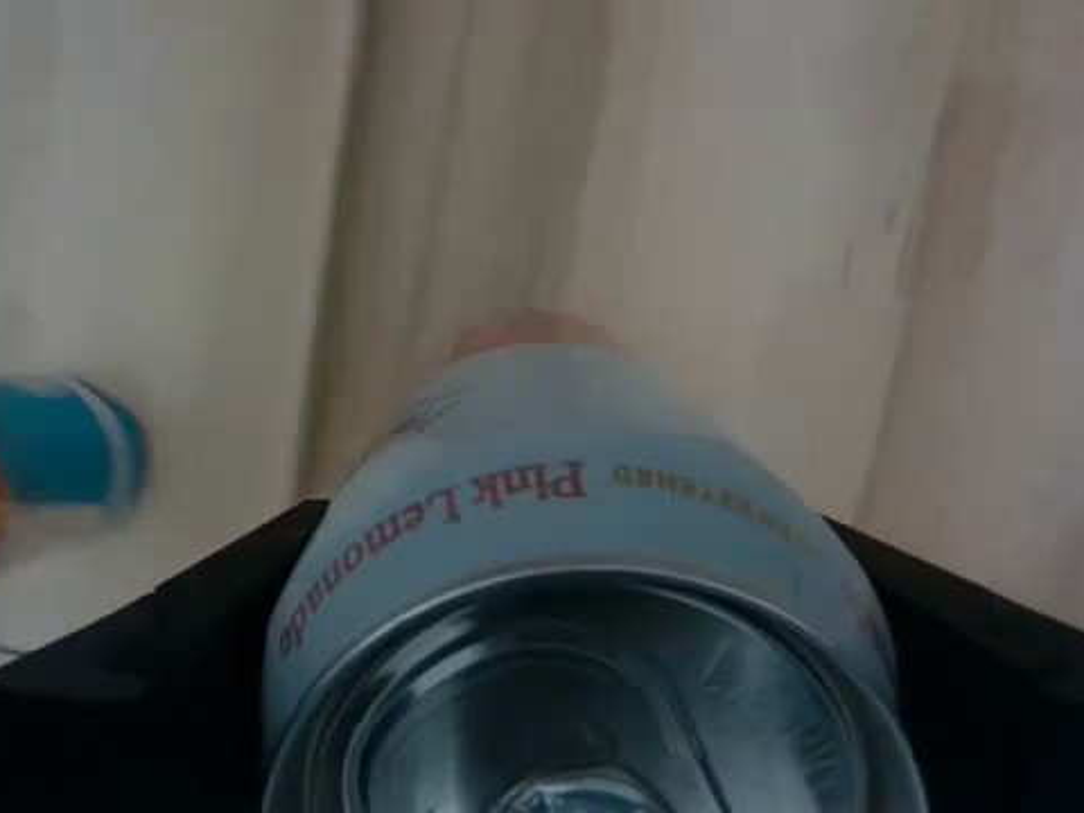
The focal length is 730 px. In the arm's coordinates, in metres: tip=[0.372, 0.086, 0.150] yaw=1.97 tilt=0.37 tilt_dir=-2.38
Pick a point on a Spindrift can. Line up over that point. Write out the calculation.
Spindrift can: pixel (581, 640)
Spot straight below the gripper: (551, 541)
Error right in the picture ~ 0.004 m
Error up in the picture ~ 0.002 m
Picture right, in the arm's axes = (cos(yaw), sin(yaw)) = (cos(1.97), sin(1.97)) = (-0.389, 0.921)
Picture up, in the arm's axes = (-sin(yaw), cos(yaw)) = (-0.921, -0.389)
Move = error right * picture right + error up * picture up = 0.004 * (-0.389, 0.921) + 0.002 * (-0.921, -0.389) = (-0.003, 0.003) m
New position = tip + move = (0.372, 0.086) + (-0.003, 0.003) = (0.369, 0.089) m
Distance to move = sqrt((-0.003)**2 + 0.003**2) = 0.004 m
Already lined up (within 0.02 m)? 0.004 < 0.02, so yes
